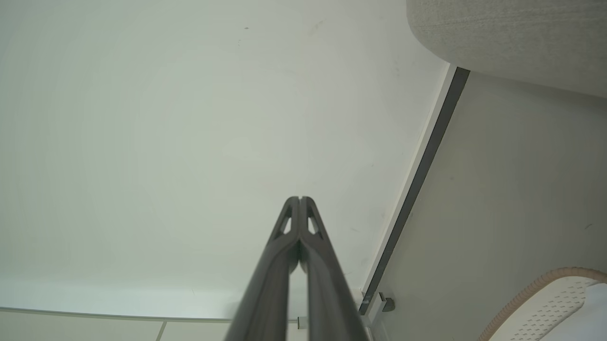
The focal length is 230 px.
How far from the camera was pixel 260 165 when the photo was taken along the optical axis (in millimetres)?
735

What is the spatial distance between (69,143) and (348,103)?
81.8 centimetres

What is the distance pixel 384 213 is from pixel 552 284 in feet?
1.930

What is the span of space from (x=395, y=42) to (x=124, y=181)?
0.889 m

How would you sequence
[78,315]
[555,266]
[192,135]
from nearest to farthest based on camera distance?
[555,266] < [192,135] < [78,315]

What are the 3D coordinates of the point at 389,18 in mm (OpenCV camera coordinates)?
(209, -410, 548)

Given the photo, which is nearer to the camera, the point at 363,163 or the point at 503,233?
the point at 503,233

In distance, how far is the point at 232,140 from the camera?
0.688m

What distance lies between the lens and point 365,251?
0.979 m

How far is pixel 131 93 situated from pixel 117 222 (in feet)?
1.580

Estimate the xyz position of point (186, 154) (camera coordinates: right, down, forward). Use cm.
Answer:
(-35.1, -10.2, 70.0)

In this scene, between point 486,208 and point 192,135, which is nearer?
point 486,208

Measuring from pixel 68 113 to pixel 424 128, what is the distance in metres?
1.019

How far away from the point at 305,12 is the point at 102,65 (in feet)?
1.695

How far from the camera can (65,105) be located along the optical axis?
59.8 centimetres

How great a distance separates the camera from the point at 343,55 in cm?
58.5

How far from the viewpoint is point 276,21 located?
538mm

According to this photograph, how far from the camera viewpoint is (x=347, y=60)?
592mm

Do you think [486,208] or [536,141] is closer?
[536,141]

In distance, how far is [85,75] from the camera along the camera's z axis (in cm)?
56.6

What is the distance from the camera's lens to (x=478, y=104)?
1.943 feet

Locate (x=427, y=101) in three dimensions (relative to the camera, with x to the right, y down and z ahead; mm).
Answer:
(359, -251, 663)

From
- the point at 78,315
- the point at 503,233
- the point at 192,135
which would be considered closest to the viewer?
the point at 503,233
